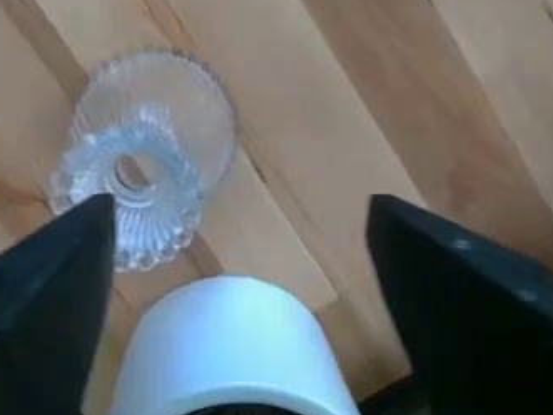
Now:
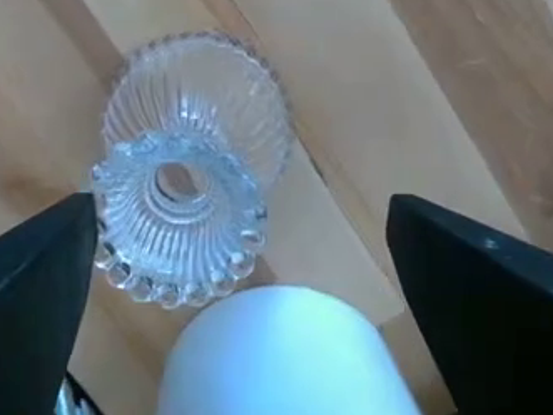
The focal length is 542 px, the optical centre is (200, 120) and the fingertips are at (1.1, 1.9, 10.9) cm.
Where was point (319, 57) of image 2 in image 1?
[260, 74]
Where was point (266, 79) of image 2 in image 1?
[215, 90]
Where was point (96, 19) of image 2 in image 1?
[62, 39]
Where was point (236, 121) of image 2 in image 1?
[187, 124]
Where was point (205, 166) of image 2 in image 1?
[155, 156]
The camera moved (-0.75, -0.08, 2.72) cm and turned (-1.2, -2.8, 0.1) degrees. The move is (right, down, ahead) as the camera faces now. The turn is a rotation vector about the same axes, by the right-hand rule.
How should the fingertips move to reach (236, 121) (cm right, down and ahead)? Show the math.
In image 1: (187, 124)
Lens distortion: small
With the camera's turn undone = (187, 124) rotated by (1.2, 2.8, -0.1) degrees = (213, 113)
Shift in x = 213 − 236 = -23 px
Pixels from centre = 213 − 200 = 13 px
Depth = (focal length × move right − pixels from centre × move ahead) / shift = (542 × (-0.75) − 13 × 2.72) / (-23) = (-406.5 − 35.36) / (-23) = -441.86 / (-23) = 19.2 cm
Right of the camera = (x − centre x) × depth / focal length = (236 − 200) × 19.2 / 542 = 1.3 cm
Down from the camera = (y − centre y) × depth / focal length = (121 − 120) × 19.2 / 542 = 0.0 cm
Offset = (right, down, depth) − fingertips = (1.3, 0.0, 19.2) − (1.1, 1.9, 10.9) = (0.2, -1.9, 8.3) cm
Between the fingers? no
